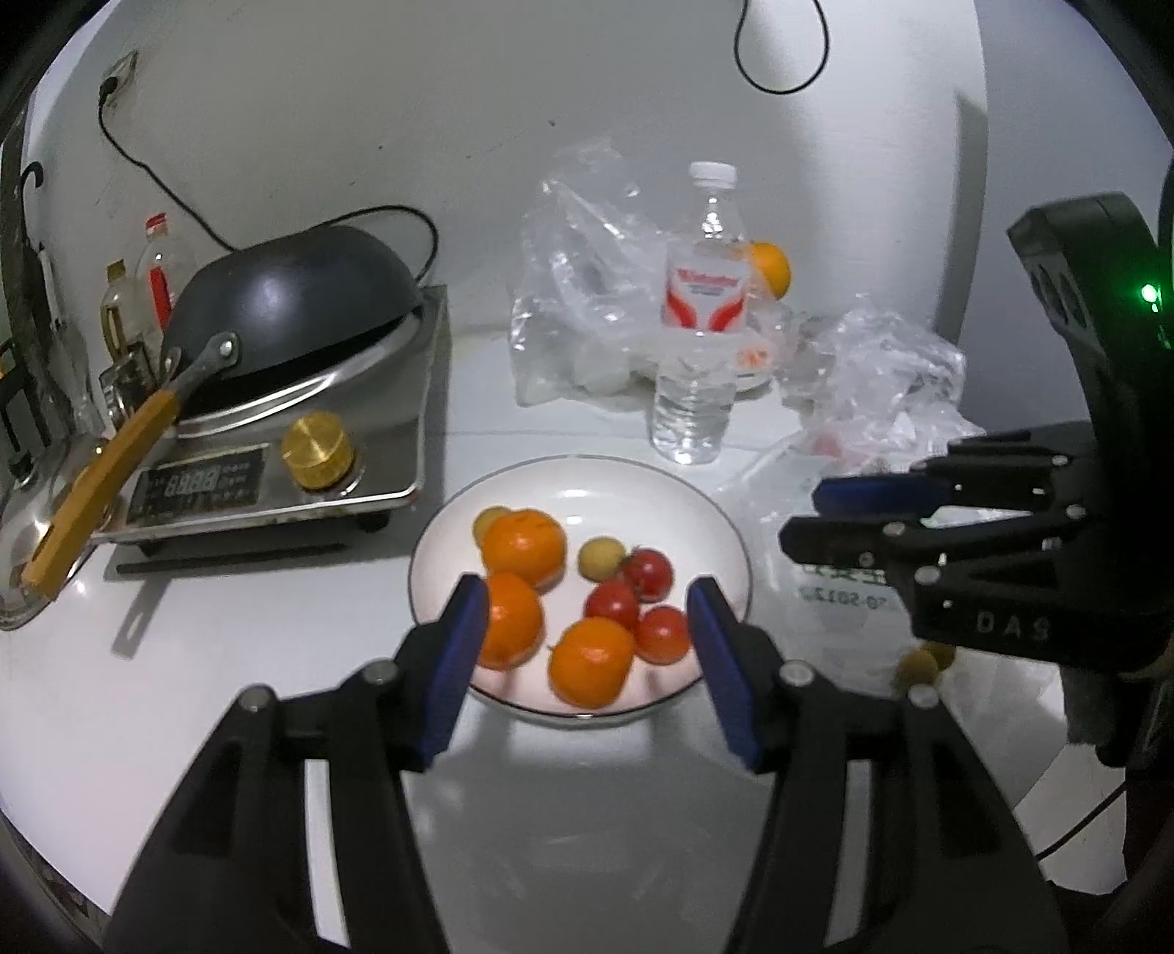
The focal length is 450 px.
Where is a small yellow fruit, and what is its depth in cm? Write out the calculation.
Pixel: (601, 558)
Edge pixels: (590, 579), (610, 537)
Size in pixels = √((610 - 590)² + (579 - 537)²) = 47 px
Physical size ≈ 2.5 cm
Depth = focal length × physical size / size in pixels = 450 × 2.5 / 47 = 23.9 cm
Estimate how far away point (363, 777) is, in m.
0.049
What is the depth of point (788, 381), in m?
0.429
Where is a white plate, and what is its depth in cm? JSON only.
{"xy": [629, 501], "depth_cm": 28.3}
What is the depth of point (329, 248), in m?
0.322
